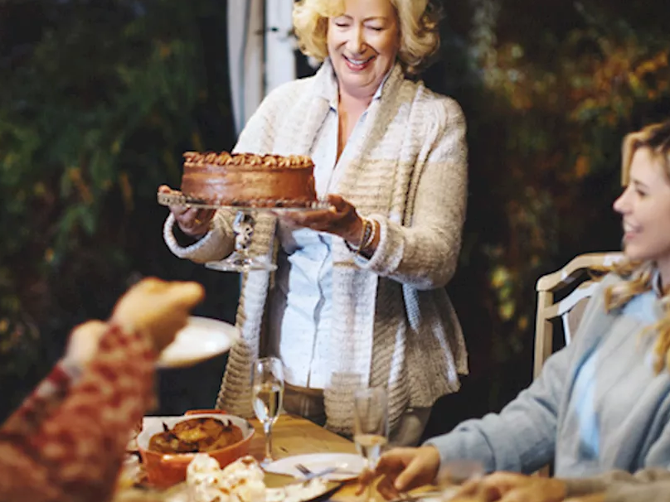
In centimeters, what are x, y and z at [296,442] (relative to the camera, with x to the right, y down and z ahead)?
(-8, 41, 219)

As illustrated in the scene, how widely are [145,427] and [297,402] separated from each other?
634 millimetres

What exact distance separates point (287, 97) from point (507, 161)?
26.3 inches

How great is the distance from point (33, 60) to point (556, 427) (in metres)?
2.42

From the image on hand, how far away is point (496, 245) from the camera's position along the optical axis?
308 centimetres

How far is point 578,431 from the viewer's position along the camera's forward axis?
1.92m

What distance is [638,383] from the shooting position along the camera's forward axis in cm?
182

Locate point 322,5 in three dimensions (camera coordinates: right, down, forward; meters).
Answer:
(-0.03, -0.64, 2.68)

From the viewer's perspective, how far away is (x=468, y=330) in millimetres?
3158

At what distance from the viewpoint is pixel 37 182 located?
3.67m

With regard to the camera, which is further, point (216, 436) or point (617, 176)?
point (617, 176)

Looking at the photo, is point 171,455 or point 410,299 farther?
point 410,299

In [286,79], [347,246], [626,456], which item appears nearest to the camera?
[626,456]

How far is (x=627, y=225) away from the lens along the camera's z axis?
1809 millimetres

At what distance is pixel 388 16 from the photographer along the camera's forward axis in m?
2.67

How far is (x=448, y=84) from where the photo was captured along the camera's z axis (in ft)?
10.1

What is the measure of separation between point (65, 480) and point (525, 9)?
2.11 meters

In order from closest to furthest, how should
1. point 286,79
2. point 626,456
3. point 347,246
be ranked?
1. point 626,456
2. point 347,246
3. point 286,79

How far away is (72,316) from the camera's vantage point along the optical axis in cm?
378

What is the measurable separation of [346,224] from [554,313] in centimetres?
56

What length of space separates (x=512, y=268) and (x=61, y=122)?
5.57 feet

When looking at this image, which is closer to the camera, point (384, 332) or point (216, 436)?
point (216, 436)

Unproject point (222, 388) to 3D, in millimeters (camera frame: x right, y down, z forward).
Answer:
(-301, 370, 2761)
